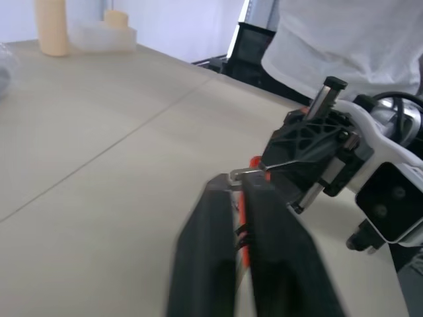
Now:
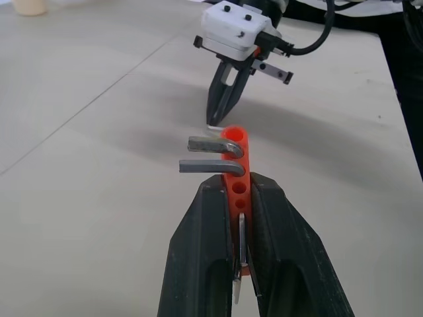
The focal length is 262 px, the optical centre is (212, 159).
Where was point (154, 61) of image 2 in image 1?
[153, 117]
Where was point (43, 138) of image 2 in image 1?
[42, 176]
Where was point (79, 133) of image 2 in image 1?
[77, 176]
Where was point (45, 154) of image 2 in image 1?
[43, 192]
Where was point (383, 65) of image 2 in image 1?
hidden
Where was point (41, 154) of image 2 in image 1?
[38, 192]
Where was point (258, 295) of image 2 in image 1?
on the gripper
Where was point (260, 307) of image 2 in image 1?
on the gripper
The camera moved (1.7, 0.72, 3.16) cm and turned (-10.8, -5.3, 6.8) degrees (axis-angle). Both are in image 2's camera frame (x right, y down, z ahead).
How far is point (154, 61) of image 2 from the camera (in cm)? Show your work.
In image 1: (153, 117)
Lens distortion: small
With the camera's turn undone = (153, 117) rotated by (10.8, 5.3, -6.8) degrees = (168, 72)
Parallax in x = 168 - 154 = 14 px
Pixels from centre = 168 - 212 = -44 px
Depth = (focal length * move right - pixels from centre * move ahead) / parallax = (262 * 1.7 - (-44) * 3.16) / 14 = (445.4 - (-139.04)) / 14 = 584.44 / 14 = 41.7 cm
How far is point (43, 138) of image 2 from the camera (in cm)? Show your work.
In image 1: (42, 176)
Lens distortion: small
With the camera's turn undone = (42, 176) rotated by (10.8, 5.3, -6.8) degrees = (75, 145)
Parallax in x = 75 - 43 = 32 px
Pixels from centre = 75 - 212 = -137 px
Depth = (focal length * move right - pixels from centre * move ahead) / parallax = (262 * 1.7 - (-137) * 3.16) / 32 = (445.4 - (-432.92)) / 32 = 878.32 / 32 = 27.4 cm
